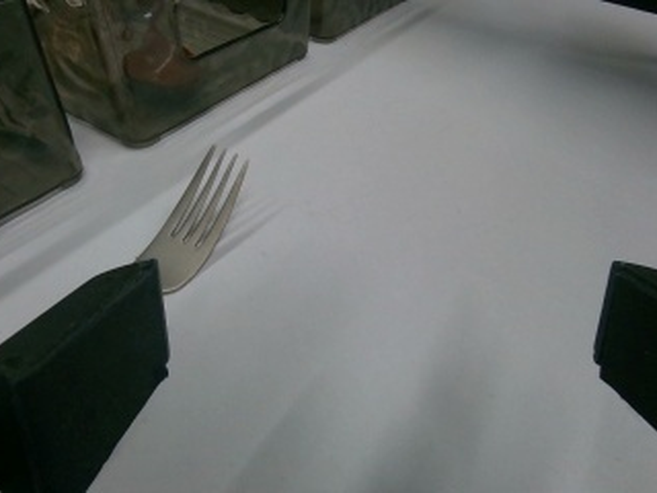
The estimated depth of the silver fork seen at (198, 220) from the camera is 188 mm.
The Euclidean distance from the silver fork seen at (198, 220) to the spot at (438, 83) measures 196 mm.
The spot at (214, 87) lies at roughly 239 mm from the camera.
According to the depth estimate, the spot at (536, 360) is 157 mm from the camera.
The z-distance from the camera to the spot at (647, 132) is 276 mm.
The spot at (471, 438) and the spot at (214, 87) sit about 206 mm from each other.
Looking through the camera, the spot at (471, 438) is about 136 mm away.
